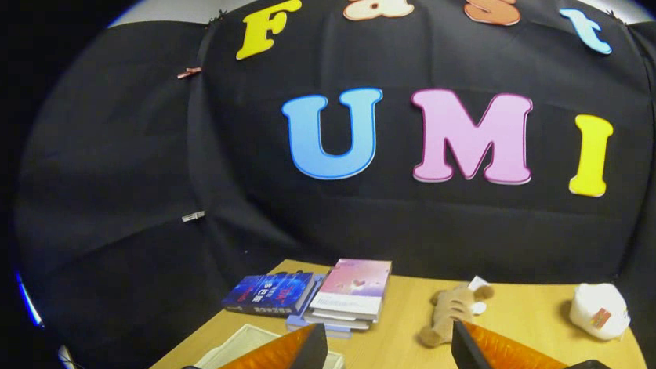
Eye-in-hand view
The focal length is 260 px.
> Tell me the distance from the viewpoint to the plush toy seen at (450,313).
Close to 44.1 cm.
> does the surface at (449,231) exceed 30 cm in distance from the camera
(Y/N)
Y
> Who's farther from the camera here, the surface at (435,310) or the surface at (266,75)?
The more distant is the surface at (266,75).
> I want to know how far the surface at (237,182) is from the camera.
Its depth is about 102.3 cm.
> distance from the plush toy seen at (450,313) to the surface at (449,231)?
Around 32.8 cm.
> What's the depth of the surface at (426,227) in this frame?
Looks like 73.4 cm.
